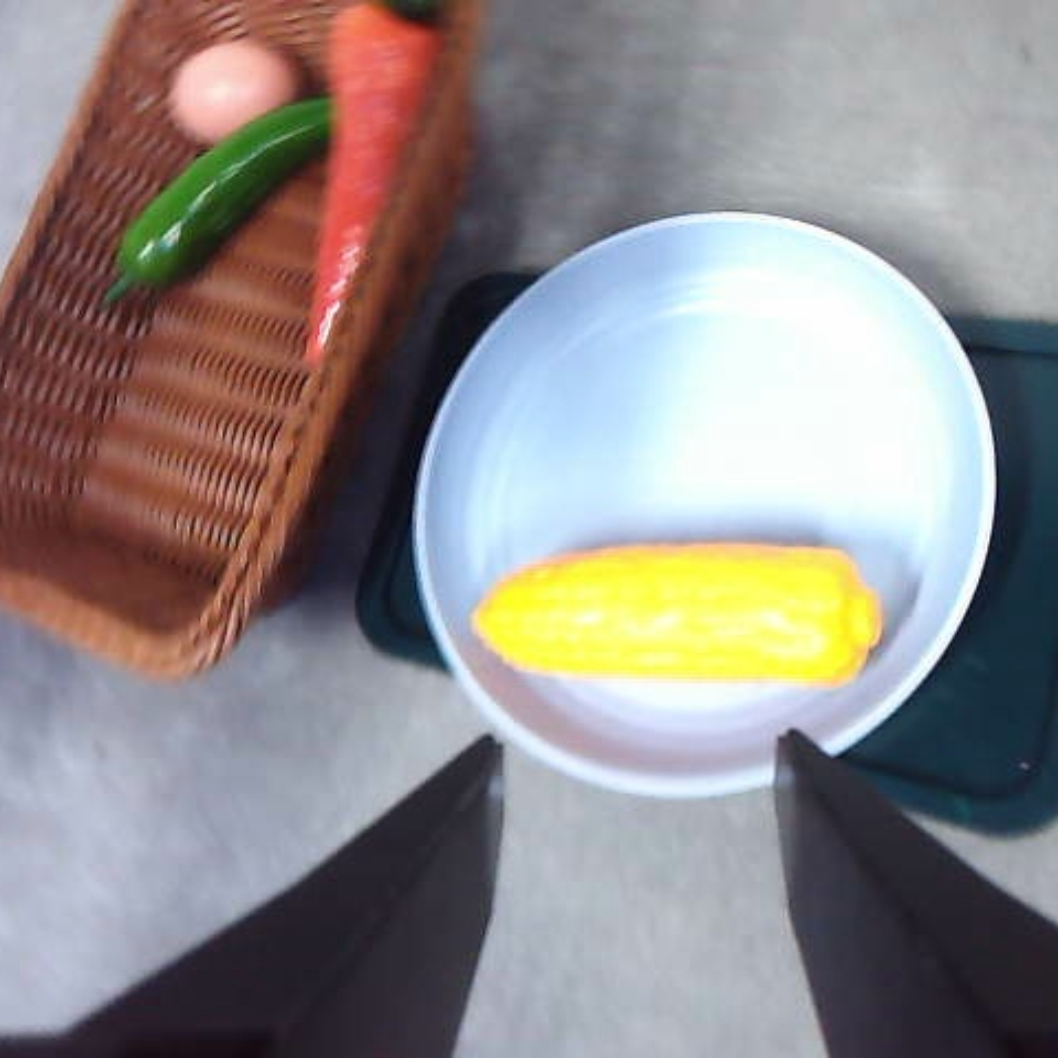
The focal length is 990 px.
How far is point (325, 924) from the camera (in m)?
0.078
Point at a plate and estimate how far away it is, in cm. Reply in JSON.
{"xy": [708, 378], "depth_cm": 36.3}
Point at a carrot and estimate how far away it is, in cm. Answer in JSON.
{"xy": [366, 155], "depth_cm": 37.1}
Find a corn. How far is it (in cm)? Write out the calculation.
Pixel: (677, 611)
Endpoints: (477, 607), (882, 617)
Apparent span = sqrt((882 - 477)**2 + (617 - 607)**2) = 405 px
True span ~ 13.3 cm
Depth = focal length * true span / apparent span = 990 * 13.3 / 405 = 32.5 cm
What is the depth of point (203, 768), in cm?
40.8
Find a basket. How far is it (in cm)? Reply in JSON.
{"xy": [181, 378], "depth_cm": 44.6}
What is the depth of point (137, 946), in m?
0.398
